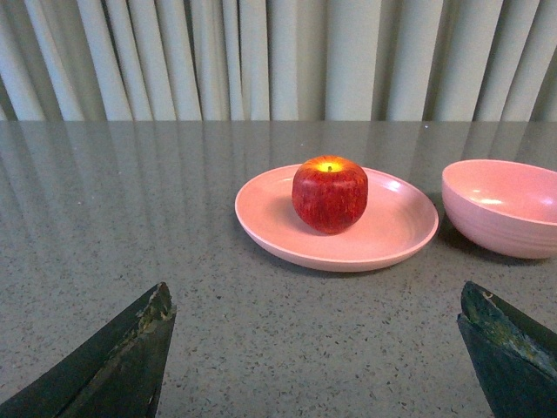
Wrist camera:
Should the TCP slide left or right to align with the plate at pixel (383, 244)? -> From what I can see, right.
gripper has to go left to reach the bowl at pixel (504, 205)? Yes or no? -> No.
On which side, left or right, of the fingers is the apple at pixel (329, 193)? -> From what I can see, right.
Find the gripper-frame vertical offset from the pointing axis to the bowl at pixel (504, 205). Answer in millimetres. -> The up/down offset of the bowl at pixel (504, 205) from the tool axis, in the end effector's frame, is 108 millimetres down.
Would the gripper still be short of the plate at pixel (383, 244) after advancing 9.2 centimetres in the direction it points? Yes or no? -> Yes.
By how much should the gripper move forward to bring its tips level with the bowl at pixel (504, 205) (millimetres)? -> About 249 millimetres.
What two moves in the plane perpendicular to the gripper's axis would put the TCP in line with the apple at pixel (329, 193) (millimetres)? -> To center the apple at pixel (329, 193) on the tool axis, the gripper moves 35 millimetres right and 65 millimetres down.
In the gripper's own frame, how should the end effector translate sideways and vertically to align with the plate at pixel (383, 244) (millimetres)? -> The gripper should go 89 millimetres right and 116 millimetres down.
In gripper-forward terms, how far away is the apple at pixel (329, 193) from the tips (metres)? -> 0.190 metres forward.
